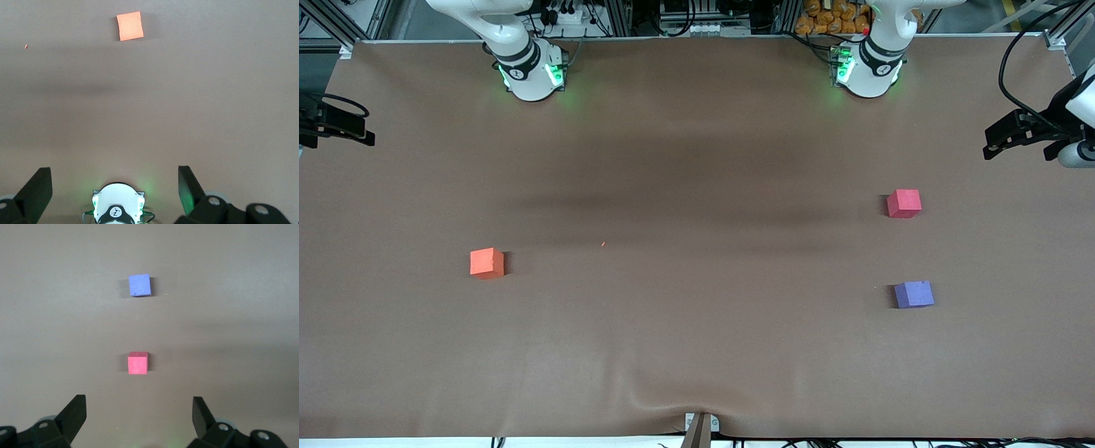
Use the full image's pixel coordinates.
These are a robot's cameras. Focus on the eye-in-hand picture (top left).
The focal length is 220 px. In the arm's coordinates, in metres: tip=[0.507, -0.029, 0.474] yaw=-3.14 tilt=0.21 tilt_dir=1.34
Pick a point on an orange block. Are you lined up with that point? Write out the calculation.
Orange block: at (131, 26)
Where the gripper would land: (132, 58)
Error right in the image ~ -0.001 m
Error up in the image ~ 0.091 m
Image right, in the arm's axes = (cos(yaw), sin(yaw)) = (cos(-3.14), sin(-3.14)) = (-1.000, -0.002)
Image up, in the arm's axes = (-sin(yaw), cos(yaw)) = (0.002, -1.000)
Move = error right * image right + error up * image up = -0.001 * (-1.000, -0.002) + 0.091 * (0.002, -1.000) = (0.001, -0.091) m
Target = tip + move = (0.507, -0.029) + (0.001, -0.091) = (0.508, -0.120) m
Length of the move = sqrt(0.001**2 + (-0.091)**2) = 0.091 m
Lined up (within 0.02 m)? 0.091 >= 0.02, so no
